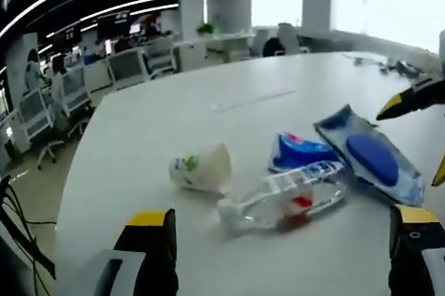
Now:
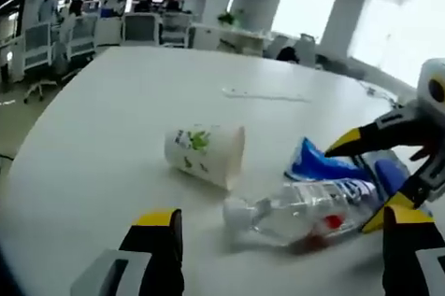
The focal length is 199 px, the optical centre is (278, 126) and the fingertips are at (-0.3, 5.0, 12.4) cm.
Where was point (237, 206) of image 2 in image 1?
[225, 205]
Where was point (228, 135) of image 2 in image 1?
[211, 153]
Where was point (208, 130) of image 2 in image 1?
[197, 153]
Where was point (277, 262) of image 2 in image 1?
[268, 241]
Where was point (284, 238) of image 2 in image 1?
[270, 221]
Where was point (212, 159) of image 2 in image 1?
[204, 174]
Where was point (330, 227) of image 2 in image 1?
[302, 207]
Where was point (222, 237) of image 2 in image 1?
[220, 230]
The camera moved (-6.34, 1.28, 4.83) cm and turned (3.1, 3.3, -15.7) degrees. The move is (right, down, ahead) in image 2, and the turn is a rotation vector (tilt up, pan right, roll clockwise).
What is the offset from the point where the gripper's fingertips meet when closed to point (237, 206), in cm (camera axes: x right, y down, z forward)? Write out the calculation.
Match in image 1: (225, 205)
Lens distortion: too large to triangulate
Depth ≈ 16.0 cm
Right of the camera ≈ -3.5 cm
Down from the camera ≈ 6.9 cm
From the fingertips = (right, down, depth) - fingertips = (-3.5, 6.9, 16.0) - (-0.3, 5.0, 12.4) = (-3.2, 1.9, 3.6) cm
If I closed now, would that point be between the fingertips? no
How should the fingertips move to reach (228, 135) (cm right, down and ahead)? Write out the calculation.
Match in image 1: (211, 153)
Lens distortion: too large to triangulate
Depth ≈ 20.1 cm
Right of the camera = (x - centre x) * depth / focal length = (228 - 278) * 20.1 / 199 = -5.1 cm
Down from the camera = (y - centre y) * depth / focal length = (135 - 126) * 20.1 / 199 = 0.9 cm
From the fingertips = (right, down, depth) - fingertips = (-5.1, 0.9, 20.1) - (-0.3, 5.0, 12.4) = (-4.8, -4.1, 7.7) cm
If I closed now, would that point be between the fingertips? no
